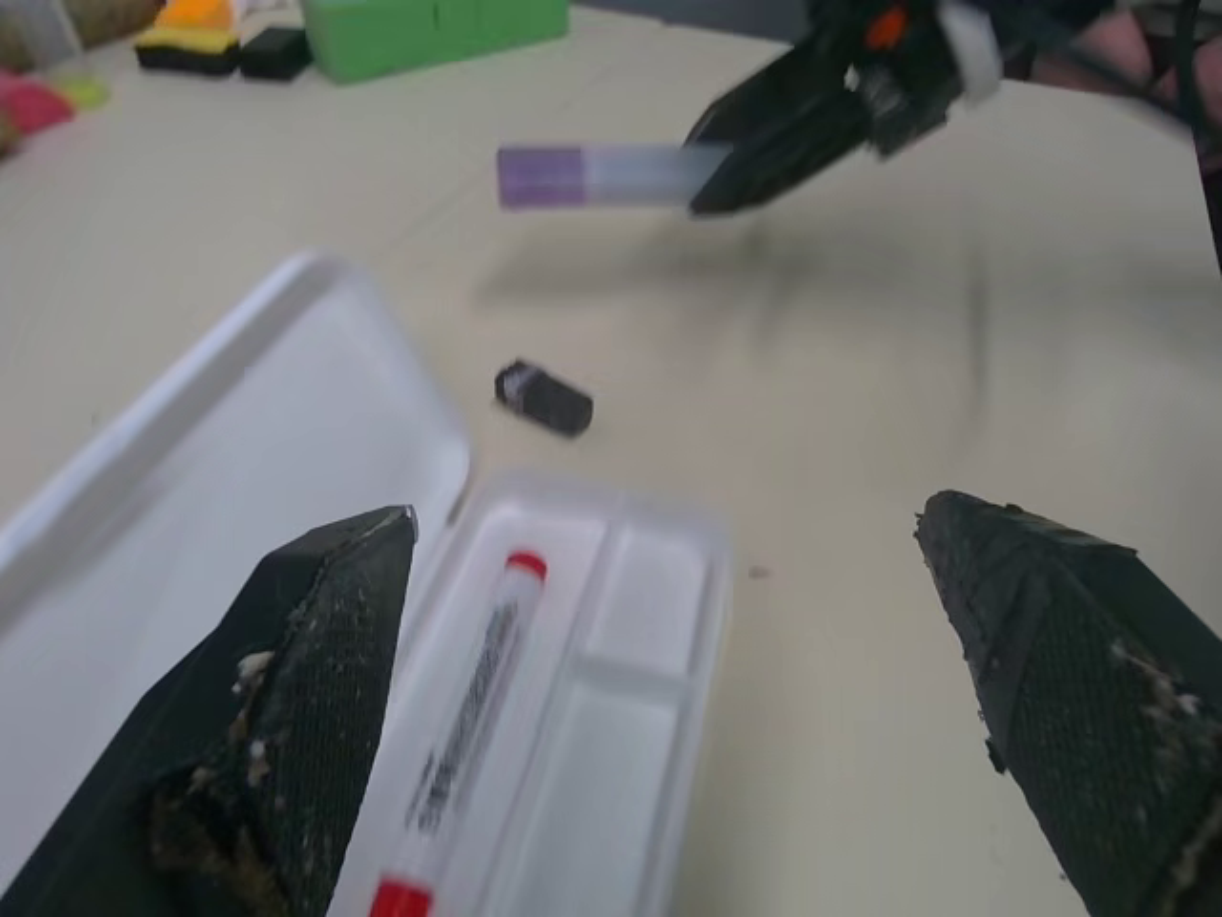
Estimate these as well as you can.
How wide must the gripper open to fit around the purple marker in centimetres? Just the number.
2.1
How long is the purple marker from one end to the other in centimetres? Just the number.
8.2
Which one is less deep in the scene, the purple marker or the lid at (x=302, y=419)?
lid
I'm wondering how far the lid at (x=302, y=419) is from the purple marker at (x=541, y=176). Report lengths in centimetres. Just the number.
13.8
